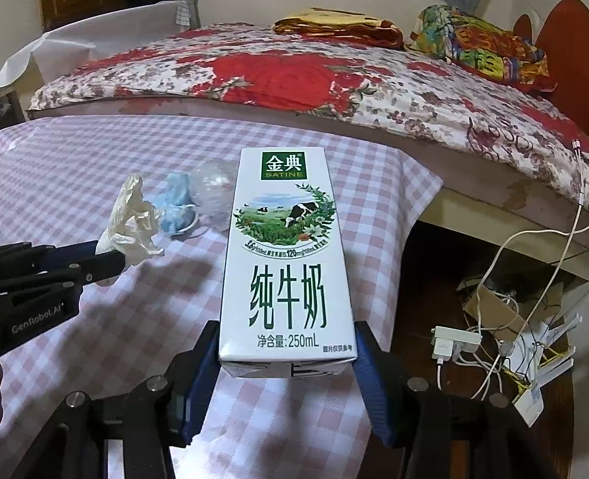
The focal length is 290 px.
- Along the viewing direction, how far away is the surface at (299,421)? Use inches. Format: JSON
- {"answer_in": 6.5}
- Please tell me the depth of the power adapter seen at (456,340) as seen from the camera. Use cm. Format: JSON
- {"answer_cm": 59.9}
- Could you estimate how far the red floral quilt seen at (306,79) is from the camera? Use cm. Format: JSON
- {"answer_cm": 46.3}
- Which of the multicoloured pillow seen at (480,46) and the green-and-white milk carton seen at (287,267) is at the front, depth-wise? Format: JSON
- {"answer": "green-and-white milk carton"}
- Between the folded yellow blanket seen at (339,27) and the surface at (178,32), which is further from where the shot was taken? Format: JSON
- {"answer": "surface at (178,32)"}
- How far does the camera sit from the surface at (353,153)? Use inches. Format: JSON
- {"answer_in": 16.1}
